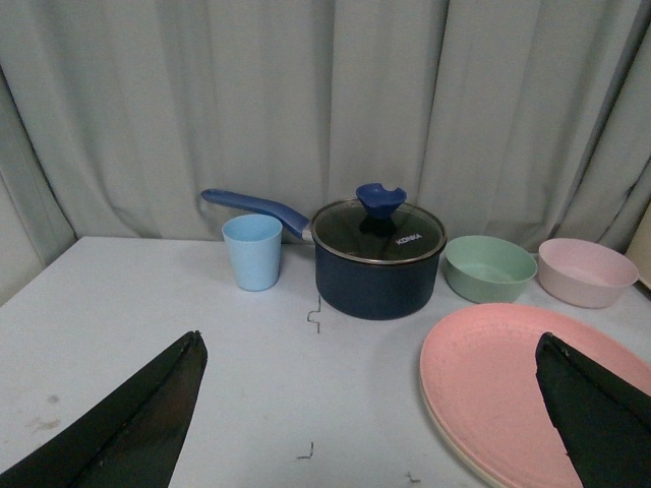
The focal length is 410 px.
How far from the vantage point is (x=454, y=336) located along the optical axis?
1.459 feet

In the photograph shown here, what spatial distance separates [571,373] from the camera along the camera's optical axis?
0.284ft

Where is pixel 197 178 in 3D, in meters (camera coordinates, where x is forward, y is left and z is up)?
(0.579, 0.182, 0.102)

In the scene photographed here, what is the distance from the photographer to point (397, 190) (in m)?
0.50

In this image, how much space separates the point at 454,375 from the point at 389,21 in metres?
0.39

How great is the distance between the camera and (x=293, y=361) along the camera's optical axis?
1.446ft

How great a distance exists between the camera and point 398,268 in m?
0.45

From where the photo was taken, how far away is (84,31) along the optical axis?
18.65 inches

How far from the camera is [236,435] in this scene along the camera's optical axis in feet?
1.19

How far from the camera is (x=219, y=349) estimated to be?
45.5 cm

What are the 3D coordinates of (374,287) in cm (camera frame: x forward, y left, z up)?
(46.8, -5.7, -4.3)

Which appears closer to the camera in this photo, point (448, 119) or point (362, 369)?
point (362, 369)

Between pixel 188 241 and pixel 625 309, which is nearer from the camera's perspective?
pixel 625 309

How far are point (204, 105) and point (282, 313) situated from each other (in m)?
0.29

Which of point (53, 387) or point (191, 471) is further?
point (53, 387)

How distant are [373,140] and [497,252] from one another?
247 millimetres

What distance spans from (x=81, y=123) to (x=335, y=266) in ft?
1.27

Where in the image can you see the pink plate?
(514, 381)
